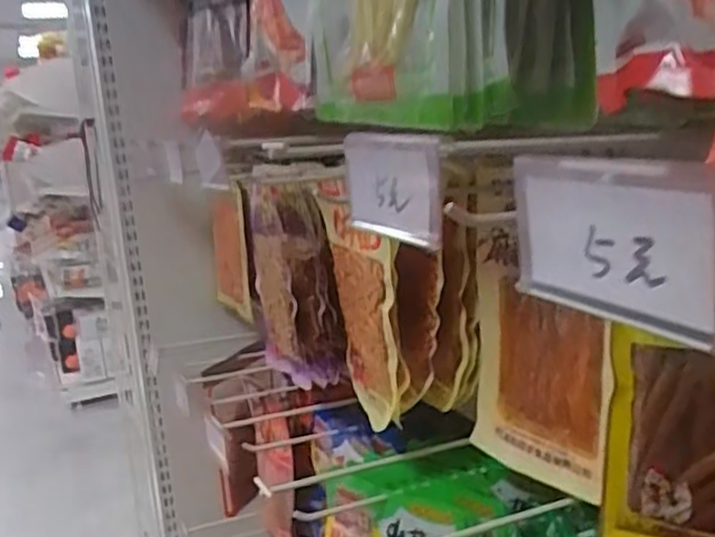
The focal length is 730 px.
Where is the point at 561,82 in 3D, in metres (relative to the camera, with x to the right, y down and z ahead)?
(0.132, -0.120, 0.474)

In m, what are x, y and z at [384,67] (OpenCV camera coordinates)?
(0.018, -0.139, 0.507)

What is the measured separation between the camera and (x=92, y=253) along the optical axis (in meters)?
2.517

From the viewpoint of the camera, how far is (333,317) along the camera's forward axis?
2.735ft

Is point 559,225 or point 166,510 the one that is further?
point 166,510

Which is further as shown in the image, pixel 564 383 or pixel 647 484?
pixel 564 383

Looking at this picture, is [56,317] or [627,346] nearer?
[627,346]

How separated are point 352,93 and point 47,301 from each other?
2.433 metres

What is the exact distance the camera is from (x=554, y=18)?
44.5 cm

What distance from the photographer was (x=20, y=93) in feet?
6.898

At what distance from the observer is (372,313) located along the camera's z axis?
693 mm

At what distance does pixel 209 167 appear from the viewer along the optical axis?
2.203ft

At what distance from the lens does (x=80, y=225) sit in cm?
277.7

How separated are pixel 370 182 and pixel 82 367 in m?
2.656

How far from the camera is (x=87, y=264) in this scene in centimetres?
247.4

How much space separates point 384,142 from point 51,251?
2.522 meters

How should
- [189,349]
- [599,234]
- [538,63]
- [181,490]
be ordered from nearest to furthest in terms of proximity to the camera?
[599,234] < [538,63] < [189,349] < [181,490]

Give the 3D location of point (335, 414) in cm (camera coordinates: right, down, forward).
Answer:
(-2.7, 17.8, 89.6)

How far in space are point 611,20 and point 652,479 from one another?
28.7 centimetres

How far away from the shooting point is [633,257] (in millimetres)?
200

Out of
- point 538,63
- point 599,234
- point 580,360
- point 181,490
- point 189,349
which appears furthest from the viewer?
point 181,490

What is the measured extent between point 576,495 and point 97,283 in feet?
6.755

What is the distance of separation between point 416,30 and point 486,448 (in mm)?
405
